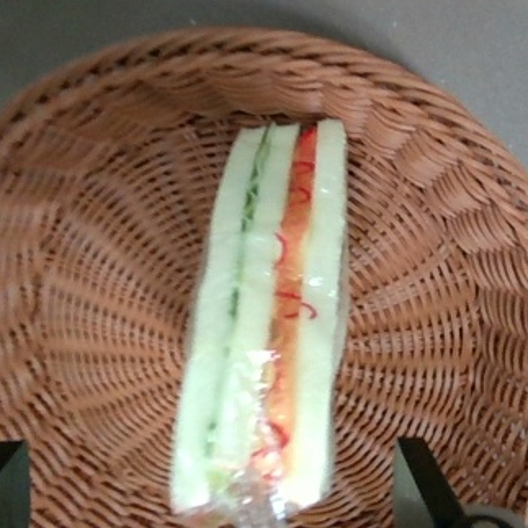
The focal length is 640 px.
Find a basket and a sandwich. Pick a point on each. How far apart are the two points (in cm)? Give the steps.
Basket: at (49, 286), depth ≈ 30.3 cm
Sandwich: at (267, 321), depth ≈ 20.7 cm
Offset across the image ≈ 10.9 cm
Depth offset = 30.3 - 20.7 = 9.6 cm
Total distance = sqrt(offset across the image^2 + depth offset^2) = sqrt(10.9^2 + 9.6^2) = 14.5 cm
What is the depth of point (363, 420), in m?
0.310
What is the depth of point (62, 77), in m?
0.240
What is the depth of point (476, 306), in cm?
29.7
